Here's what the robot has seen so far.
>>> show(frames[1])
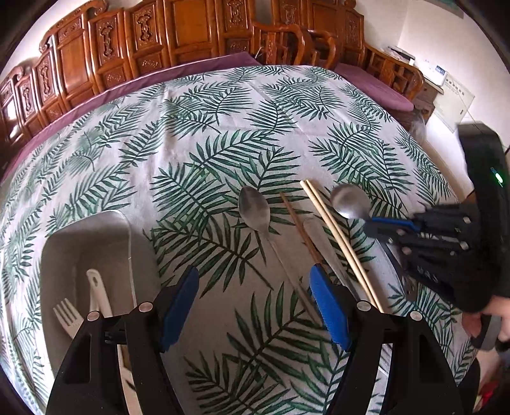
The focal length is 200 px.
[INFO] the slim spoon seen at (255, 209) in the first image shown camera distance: 186 millimeters
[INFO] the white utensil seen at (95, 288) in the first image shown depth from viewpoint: 133 millimeters
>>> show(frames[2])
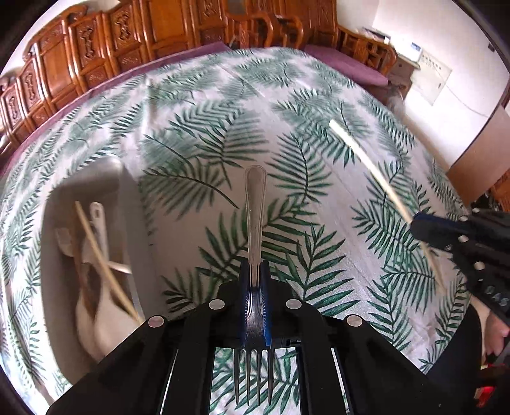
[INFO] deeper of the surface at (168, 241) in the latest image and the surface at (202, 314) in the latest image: The surface at (168, 241) in the latest image
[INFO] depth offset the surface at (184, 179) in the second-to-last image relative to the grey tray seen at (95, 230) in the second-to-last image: 77 millimeters
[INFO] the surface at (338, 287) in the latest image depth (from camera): 162 millimeters
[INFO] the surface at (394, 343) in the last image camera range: 132 millimeters
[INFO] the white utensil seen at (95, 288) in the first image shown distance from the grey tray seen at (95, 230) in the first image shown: 56 millimeters
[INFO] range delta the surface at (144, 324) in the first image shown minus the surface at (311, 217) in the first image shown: -132 millimeters
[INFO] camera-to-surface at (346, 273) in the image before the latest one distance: 166 millimeters
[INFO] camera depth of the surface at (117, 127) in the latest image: 253 millimeters
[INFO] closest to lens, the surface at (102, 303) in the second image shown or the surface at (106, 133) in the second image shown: The surface at (102, 303) in the second image shown
